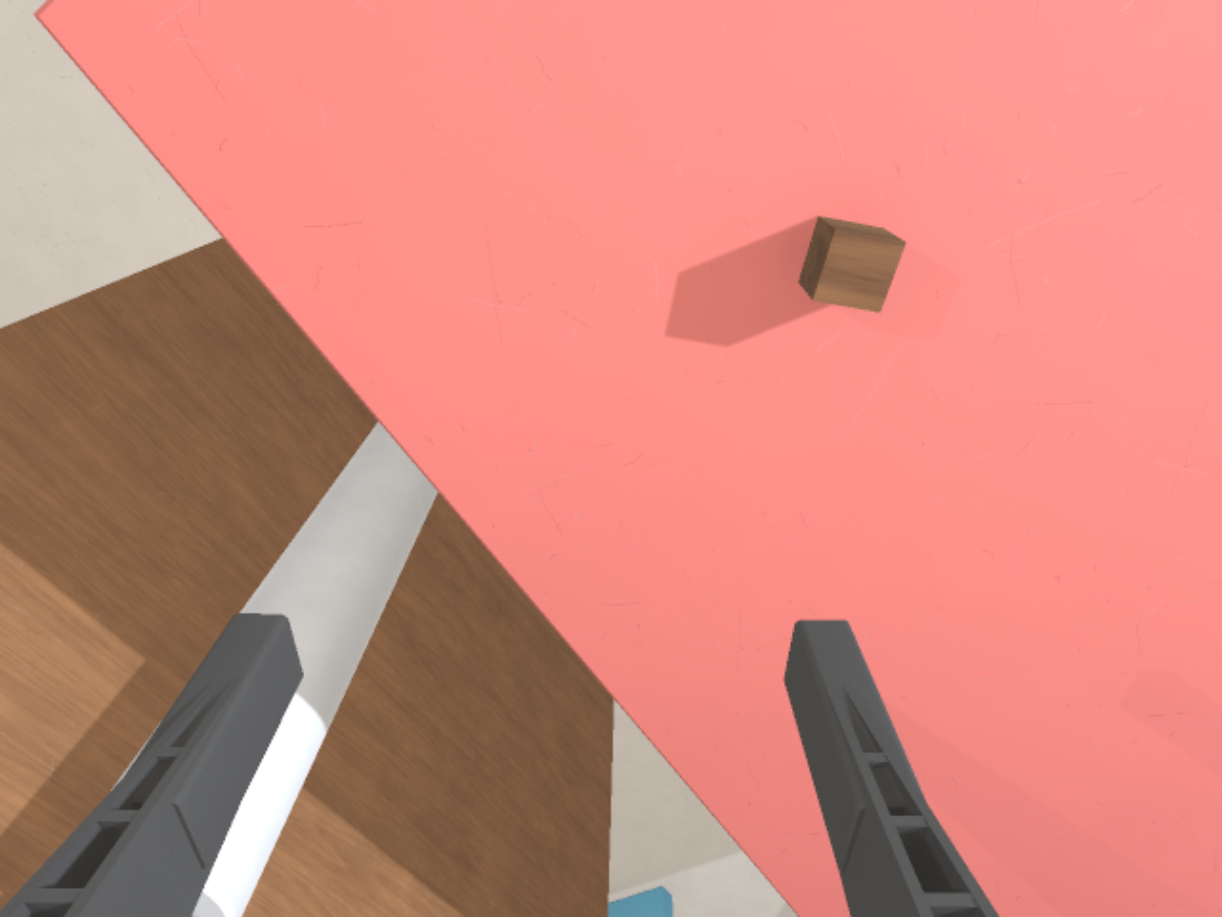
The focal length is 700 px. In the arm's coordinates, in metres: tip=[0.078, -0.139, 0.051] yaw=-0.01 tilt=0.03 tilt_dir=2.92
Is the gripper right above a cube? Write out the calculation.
Cube: at (850, 264)
Going straight down, the gripper lands at: (582, 401)
Gap right in the picture ≈ 0.071 m
Gap up in the picture ≈ 0.051 m
Picture right, in the arm's axes = (cos(yaw), sin(yaw)) = (cos(-0.01), sin(-0.01)) = (1.000, -0.010)
Picture up, in the arm's axes = (-sin(yaw), cos(yaw)) = (0.010, 1.000)
Move = gap right · picture right + gap up · picture up = 0.071 · (1.000, -0.010) + 0.051 · (0.010, 1.000) = (0.072, 0.050) m
Goal = tip + move = (0.078, -0.139) + (0.072, 0.050) = (0.150, -0.089) m
Distance to move = √(0.072² + 0.050²) = 0.088 m
Lined up (within 0.02 m)? 0.088 ≥ 0.02, so no
